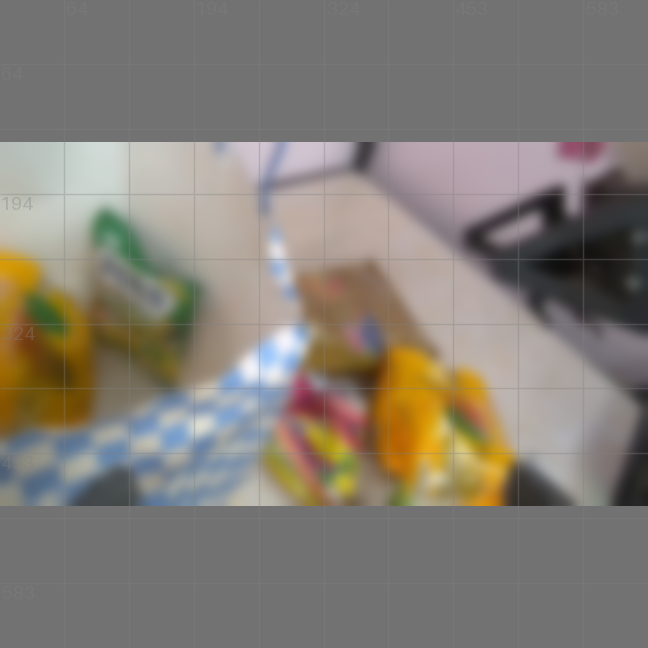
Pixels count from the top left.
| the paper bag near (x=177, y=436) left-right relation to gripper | left |
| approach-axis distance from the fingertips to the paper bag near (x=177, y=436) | 5 centimetres |
